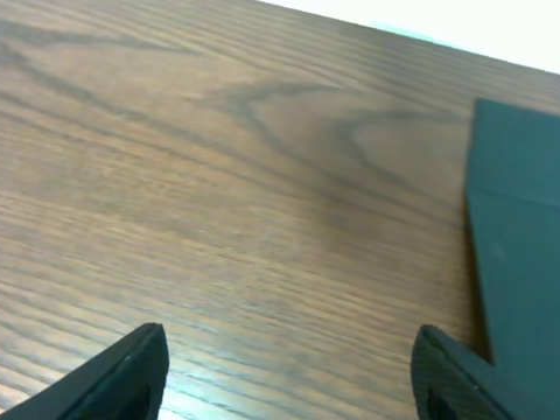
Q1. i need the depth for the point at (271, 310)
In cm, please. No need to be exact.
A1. 26

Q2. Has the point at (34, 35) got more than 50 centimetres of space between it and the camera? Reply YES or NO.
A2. NO.

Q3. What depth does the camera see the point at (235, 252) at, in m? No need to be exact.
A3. 0.27

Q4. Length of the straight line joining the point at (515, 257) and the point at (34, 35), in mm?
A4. 404

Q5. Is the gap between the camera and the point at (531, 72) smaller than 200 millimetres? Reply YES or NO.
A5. NO.

